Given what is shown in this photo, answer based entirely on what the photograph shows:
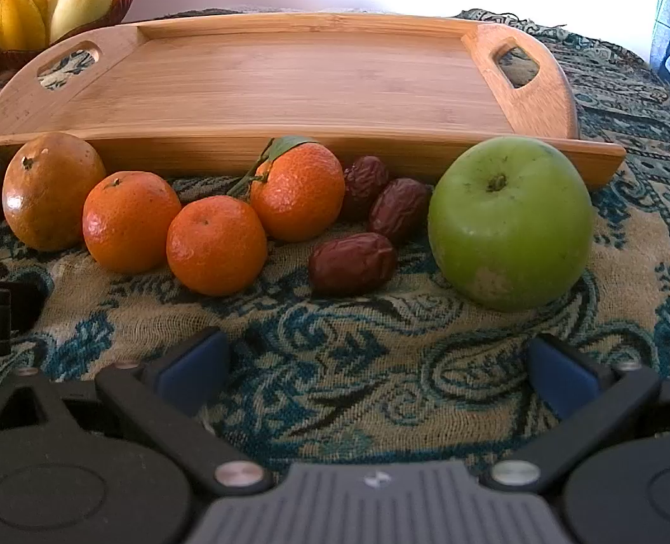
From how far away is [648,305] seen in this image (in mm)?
158

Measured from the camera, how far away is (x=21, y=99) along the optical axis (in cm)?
25.5

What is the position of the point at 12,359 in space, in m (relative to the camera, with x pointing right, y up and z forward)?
(-0.124, -0.036, 0.149)

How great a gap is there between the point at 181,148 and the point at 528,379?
0.567 ft

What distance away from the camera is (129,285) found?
0.575ft

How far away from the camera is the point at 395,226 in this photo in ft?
0.579

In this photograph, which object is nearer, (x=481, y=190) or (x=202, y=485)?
(x=202, y=485)

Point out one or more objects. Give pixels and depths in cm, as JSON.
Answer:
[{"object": "green apple", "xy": [512, 223], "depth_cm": 13.5}, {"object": "empty wooden tray", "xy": [290, 87], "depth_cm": 28.5}]

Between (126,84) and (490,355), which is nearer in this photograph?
(490,355)

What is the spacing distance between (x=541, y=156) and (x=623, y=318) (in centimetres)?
7.1

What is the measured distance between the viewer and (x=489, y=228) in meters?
0.138

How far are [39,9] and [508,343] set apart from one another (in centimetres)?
58.3

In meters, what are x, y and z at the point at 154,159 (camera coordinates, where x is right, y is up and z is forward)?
(-0.087, 0.051, 0.210)

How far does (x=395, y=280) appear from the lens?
6.73 inches

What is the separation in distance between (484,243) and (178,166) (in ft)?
0.478

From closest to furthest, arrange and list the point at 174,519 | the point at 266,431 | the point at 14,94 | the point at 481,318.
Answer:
the point at 174,519, the point at 266,431, the point at 481,318, the point at 14,94

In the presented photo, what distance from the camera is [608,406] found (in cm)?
6.9

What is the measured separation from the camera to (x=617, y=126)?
27.5cm
